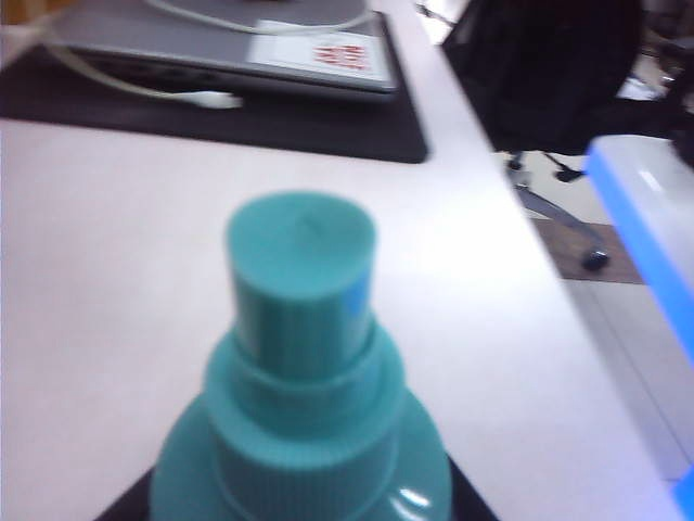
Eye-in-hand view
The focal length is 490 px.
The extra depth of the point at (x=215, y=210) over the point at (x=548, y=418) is six centimetres.
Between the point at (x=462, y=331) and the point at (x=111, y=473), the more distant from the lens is the point at (x=462, y=331).
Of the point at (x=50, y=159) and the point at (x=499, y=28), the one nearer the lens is the point at (x=50, y=159).
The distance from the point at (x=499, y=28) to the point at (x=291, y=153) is seventy-five centimetres.
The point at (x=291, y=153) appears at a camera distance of twenty-eight centimetres.
